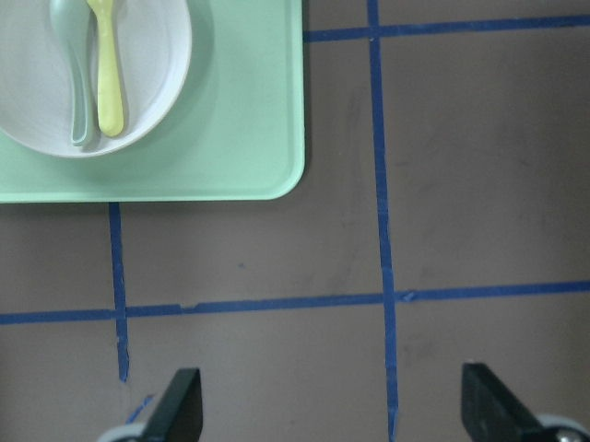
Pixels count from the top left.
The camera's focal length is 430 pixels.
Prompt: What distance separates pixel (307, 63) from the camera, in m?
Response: I'd say 0.383 m.

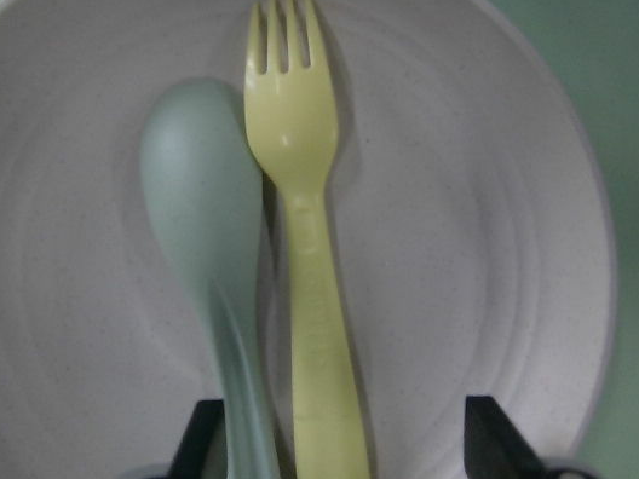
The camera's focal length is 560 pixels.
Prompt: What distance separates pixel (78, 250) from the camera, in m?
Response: I'd say 0.173 m.

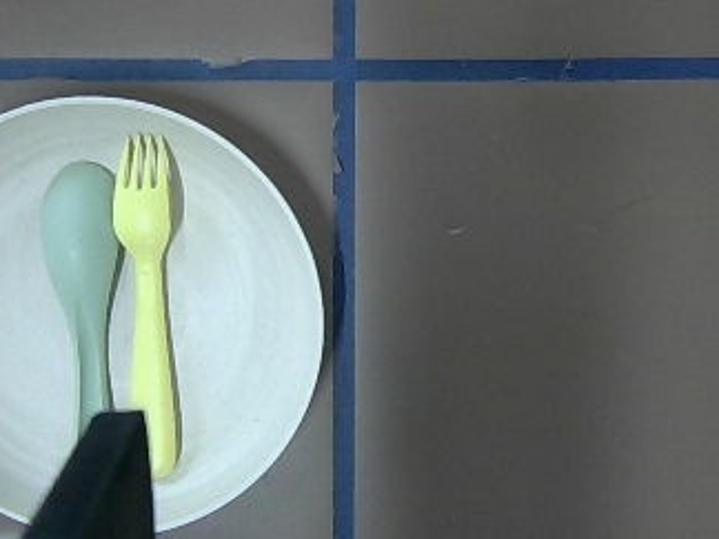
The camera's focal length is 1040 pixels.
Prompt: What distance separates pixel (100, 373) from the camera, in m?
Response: I'd say 0.483 m.

